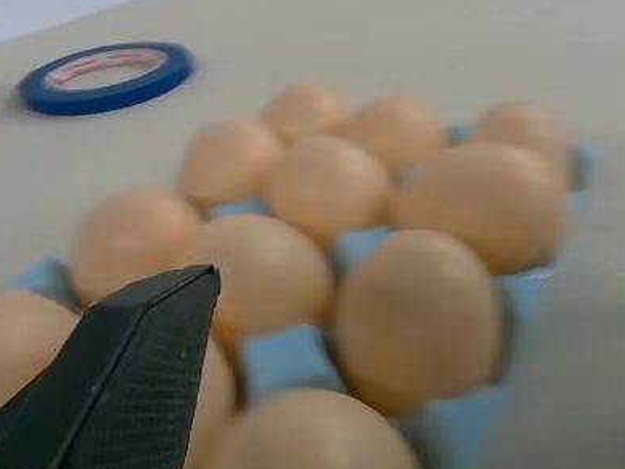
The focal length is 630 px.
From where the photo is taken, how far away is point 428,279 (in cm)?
16.6

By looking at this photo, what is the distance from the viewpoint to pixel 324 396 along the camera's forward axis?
147mm

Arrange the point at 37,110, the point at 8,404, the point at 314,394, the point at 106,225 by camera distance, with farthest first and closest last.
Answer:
the point at 37,110 > the point at 106,225 > the point at 314,394 > the point at 8,404

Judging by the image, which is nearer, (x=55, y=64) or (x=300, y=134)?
(x=300, y=134)

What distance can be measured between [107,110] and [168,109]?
42 mm

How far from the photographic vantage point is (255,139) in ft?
0.834

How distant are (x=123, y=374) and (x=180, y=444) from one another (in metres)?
0.023

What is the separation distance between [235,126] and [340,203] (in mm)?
67

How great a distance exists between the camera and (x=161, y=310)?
0.267 feet

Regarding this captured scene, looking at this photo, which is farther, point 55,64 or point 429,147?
point 55,64

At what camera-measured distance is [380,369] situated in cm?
16.4

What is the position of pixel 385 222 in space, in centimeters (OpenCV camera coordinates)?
(2.6, -0.4, 22.4)

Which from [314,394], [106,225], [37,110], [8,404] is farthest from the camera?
[37,110]

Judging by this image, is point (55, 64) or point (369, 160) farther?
point (55, 64)

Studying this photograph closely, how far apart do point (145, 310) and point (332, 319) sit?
11.3 cm

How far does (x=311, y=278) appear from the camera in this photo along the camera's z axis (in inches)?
7.40

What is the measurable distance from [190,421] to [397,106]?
0.659ft

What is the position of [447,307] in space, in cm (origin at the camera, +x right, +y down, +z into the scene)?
(3.5, 1.9, 16.1)

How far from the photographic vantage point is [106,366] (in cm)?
6.9

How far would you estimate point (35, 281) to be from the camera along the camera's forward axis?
0.787 ft

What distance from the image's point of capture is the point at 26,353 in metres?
0.171

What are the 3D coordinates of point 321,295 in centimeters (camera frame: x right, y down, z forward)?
(0.3, 1.8, 18.7)

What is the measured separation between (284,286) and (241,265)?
0.015m
